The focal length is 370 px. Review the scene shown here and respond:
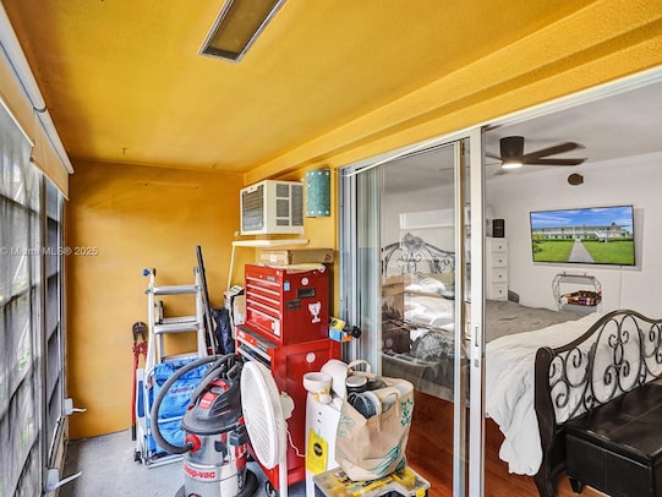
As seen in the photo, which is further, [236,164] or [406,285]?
[236,164]

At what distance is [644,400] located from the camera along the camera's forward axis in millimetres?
2224

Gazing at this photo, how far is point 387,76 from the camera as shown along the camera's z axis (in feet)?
5.06

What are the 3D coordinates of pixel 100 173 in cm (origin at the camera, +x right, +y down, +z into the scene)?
(-193, -63, 308)

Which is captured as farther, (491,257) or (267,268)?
(267,268)

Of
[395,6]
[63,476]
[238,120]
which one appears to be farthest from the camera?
[63,476]

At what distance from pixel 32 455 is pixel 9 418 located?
63 centimetres

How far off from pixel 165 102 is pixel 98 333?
2225mm

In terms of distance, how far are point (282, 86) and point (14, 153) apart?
1081 millimetres

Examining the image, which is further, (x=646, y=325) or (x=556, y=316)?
(x=556, y=316)

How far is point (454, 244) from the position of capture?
5.84ft

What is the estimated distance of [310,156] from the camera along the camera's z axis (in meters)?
2.54

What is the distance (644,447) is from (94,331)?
149 inches

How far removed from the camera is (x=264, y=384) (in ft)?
5.23

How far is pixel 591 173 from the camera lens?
2465 millimetres

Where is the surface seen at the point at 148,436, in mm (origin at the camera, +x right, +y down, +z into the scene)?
(-1307, 1348, 2612)

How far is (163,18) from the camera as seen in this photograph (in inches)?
44.6

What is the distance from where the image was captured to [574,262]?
2.52m

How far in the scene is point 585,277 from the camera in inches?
96.6

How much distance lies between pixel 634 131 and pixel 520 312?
1.31 metres

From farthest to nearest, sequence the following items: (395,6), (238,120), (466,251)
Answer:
1. (238,120)
2. (466,251)
3. (395,6)

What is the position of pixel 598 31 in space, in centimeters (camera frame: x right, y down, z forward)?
(79, -64, 108)

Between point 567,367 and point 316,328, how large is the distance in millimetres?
1547
